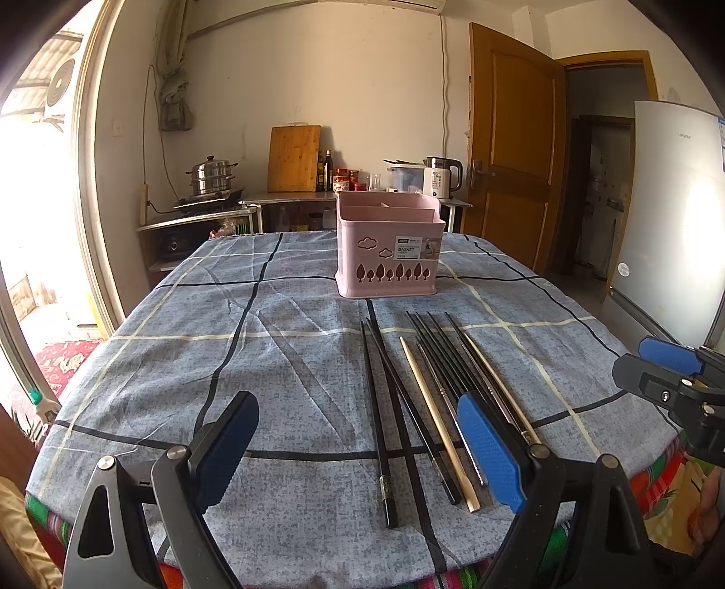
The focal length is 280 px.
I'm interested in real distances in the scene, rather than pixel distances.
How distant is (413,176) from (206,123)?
1386mm

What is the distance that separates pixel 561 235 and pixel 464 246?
2.724 meters

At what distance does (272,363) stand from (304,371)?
3.5 cm

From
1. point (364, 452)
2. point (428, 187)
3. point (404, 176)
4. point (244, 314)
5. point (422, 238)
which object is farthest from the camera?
point (404, 176)

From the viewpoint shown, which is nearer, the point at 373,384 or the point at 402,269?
the point at 373,384

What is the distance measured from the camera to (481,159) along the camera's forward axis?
1295 mm

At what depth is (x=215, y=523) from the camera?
0.122 meters

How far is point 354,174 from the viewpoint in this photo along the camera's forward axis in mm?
1588

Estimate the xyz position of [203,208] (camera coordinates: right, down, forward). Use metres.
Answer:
(-0.799, -0.557, 1.188)

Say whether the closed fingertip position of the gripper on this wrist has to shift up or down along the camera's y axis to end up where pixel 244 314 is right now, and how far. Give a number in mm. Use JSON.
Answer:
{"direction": "up", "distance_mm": 39}

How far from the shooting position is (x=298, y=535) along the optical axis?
0.126m

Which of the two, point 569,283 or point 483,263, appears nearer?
point 483,263

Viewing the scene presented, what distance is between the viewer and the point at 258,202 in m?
1.220

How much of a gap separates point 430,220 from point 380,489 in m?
0.367

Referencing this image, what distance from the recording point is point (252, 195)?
4.702 ft

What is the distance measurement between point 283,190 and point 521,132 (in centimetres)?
152.4

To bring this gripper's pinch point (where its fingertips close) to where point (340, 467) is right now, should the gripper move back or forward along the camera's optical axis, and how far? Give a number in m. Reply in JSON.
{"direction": "forward", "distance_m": 0.042}

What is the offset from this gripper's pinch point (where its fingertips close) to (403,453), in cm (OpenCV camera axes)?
(3.3, 6.5, 5.5)

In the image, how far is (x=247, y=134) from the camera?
54.39 inches

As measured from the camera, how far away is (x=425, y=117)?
1.444 m

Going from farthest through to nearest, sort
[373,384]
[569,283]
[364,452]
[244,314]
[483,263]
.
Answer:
[569,283]
[483,263]
[244,314]
[373,384]
[364,452]

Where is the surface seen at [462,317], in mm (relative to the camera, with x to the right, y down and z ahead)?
(135, 0, 349)

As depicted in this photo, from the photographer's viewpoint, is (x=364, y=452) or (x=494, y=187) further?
(x=494, y=187)

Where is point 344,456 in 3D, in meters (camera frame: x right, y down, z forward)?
(-0.010, 0.099, 0.181)

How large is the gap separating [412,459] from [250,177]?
1828 mm

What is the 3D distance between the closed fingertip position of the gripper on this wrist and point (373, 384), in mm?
118

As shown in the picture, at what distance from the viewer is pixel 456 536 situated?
0.125 m
